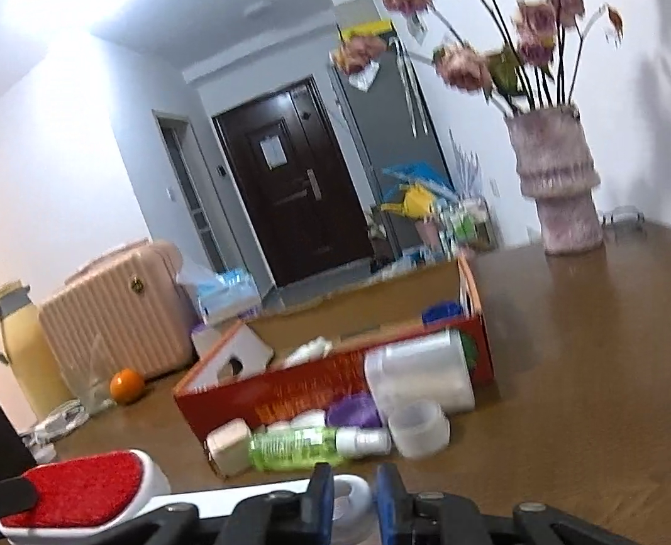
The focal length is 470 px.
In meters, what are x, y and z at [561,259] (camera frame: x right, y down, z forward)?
(0.354, -0.032, 0.683)

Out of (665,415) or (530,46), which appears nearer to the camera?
(665,415)

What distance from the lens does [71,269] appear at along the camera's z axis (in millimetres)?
2999

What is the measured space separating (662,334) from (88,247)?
3307 mm

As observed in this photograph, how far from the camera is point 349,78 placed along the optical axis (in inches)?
122.39

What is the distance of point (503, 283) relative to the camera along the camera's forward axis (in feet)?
2.18

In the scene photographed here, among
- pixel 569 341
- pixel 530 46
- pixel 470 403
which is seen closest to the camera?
pixel 470 403

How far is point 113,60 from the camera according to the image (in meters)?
3.07

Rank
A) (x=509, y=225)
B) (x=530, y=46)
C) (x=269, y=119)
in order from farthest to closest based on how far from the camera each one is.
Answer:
(x=269, y=119) → (x=509, y=225) → (x=530, y=46)

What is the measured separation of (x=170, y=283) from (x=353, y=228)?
4.34 meters

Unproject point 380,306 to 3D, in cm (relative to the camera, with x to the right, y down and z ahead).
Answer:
(6.1, 4.6, 63.9)

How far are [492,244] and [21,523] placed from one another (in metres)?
2.27

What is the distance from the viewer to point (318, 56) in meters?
4.67

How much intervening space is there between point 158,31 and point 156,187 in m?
1.42

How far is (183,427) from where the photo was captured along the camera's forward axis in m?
0.56

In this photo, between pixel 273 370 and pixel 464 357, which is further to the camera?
pixel 273 370

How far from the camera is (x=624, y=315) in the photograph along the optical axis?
435 mm

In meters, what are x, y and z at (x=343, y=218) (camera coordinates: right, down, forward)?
(0.085, -0.589, 5.066)

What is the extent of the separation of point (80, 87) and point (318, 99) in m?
2.63

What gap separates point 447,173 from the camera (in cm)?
317.7

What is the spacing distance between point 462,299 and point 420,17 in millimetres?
2073

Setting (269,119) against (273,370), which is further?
(269,119)

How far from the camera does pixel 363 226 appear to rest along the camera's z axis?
506.7cm
